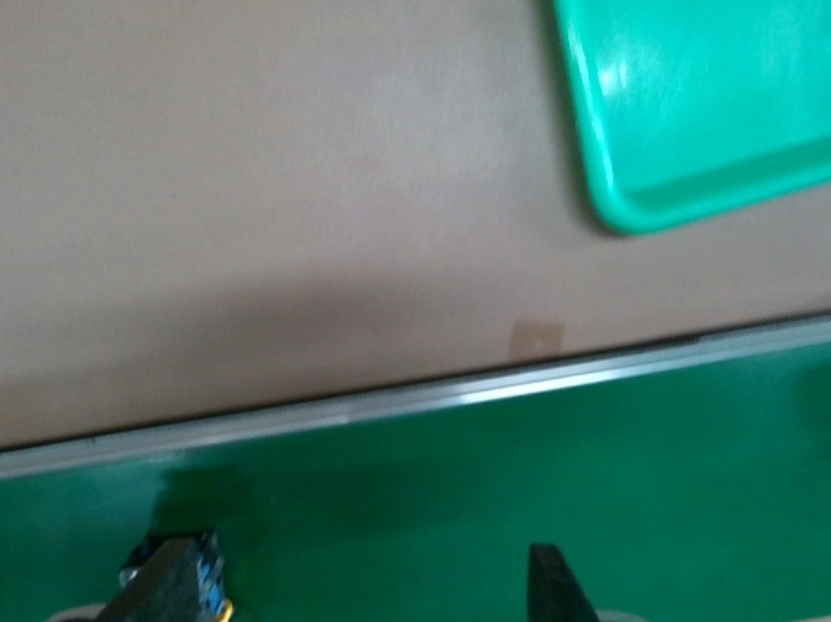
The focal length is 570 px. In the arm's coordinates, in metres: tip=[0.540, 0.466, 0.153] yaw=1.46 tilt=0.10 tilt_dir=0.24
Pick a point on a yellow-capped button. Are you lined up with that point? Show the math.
Yellow-capped button: pixel (212, 589)
Going straight down, the gripper lands at: (371, 445)
Error right in the picture ≈ -0.072 m
Error up in the picture ≈ -0.061 m
Picture right, in the arm's axes = (cos(yaw), sin(yaw)) = (cos(1.46), sin(1.46)) = (0.111, 0.994)
Picture up, in the arm's axes = (-sin(yaw), cos(yaw)) = (-0.994, 0.111)
Move = error right × picture right + error up × picture up = -0.072 × (0.111, 0.994) + (-0.061) × (-0.994, 0.111) = (0.053, -0.078) m
Target = tip + move = (0.540, 0.466) + (0.053, -0.078) = (0.593, 0.388) m
Distance to move = √(0.053² + (-0.078)²) = 0.094 m
Lined up (within 0.02 m)? 0.094 ≥ 0.02, so no
